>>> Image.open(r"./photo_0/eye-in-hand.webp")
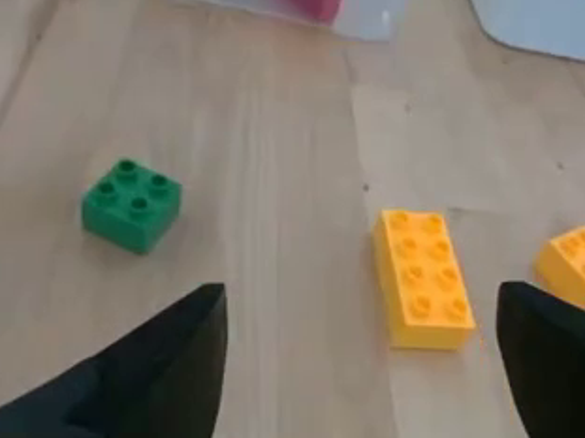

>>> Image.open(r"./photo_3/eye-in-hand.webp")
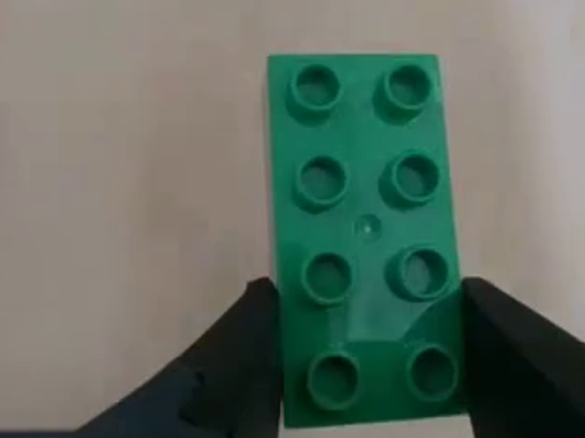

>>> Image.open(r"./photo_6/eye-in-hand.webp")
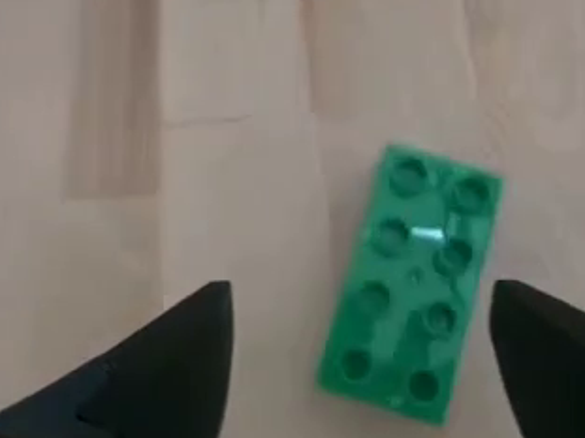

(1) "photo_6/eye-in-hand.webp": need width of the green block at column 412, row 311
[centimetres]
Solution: 3.1 centimetres
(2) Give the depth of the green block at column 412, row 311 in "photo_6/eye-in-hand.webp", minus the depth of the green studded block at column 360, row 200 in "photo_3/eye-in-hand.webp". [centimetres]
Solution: 4.6 centimetres
